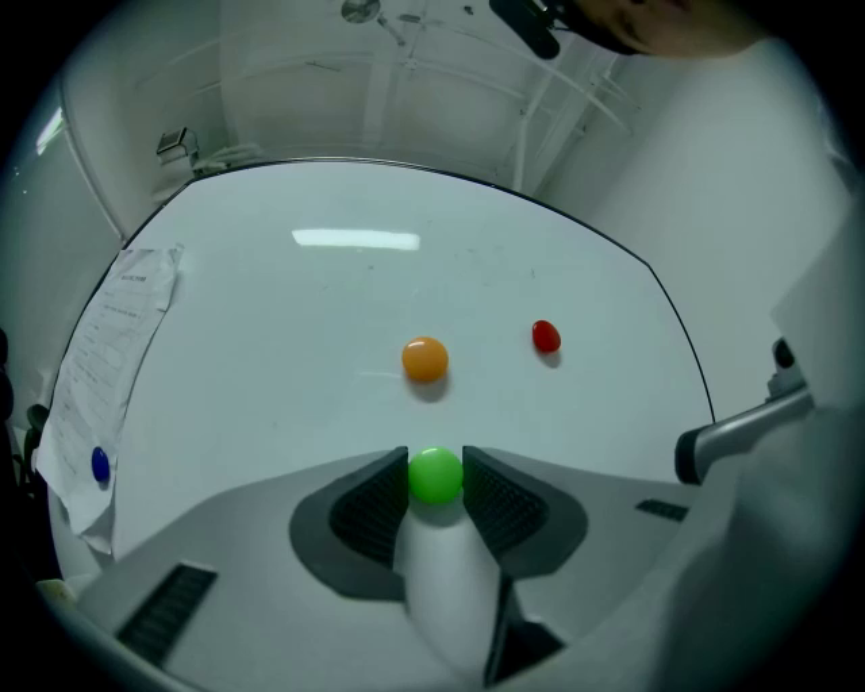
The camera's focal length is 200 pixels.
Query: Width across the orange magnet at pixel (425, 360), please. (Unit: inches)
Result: 1.1 in
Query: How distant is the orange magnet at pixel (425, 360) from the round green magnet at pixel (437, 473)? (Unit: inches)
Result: 2.5 in
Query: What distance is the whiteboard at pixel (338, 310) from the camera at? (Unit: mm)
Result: 134 mm
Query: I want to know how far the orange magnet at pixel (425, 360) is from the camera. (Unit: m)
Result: 0.122 m
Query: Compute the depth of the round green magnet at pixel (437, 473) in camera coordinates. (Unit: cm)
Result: 9.8 cm
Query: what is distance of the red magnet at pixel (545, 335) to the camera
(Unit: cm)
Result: 15.4 cm
